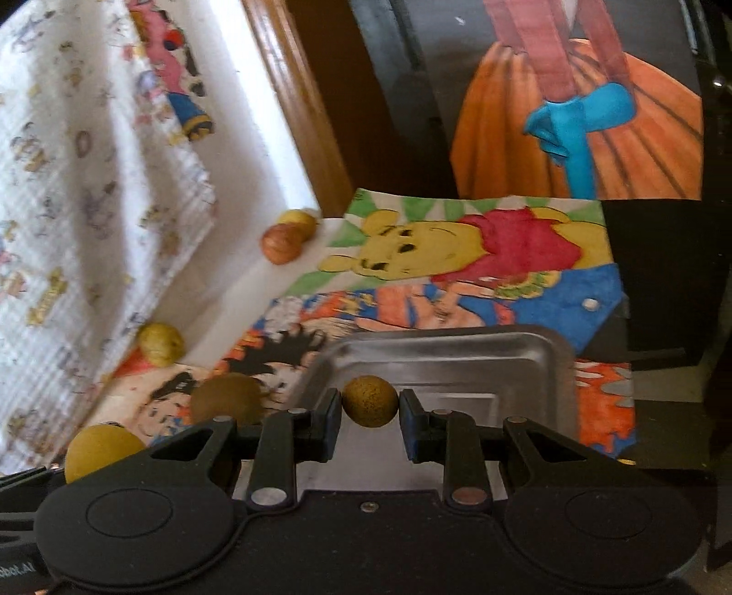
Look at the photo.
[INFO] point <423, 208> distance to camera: 19.5 inches.
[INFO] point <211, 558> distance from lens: 1.5 inches.
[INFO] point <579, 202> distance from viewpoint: 15.1 inches.
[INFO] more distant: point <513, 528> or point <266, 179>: Point <266, 179>.
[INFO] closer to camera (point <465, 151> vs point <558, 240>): Point <558, 240>.
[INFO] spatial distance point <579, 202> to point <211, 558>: 19.7 inches.
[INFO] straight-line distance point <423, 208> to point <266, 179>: 10.9 inches.
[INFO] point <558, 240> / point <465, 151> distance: 14.9 inches.
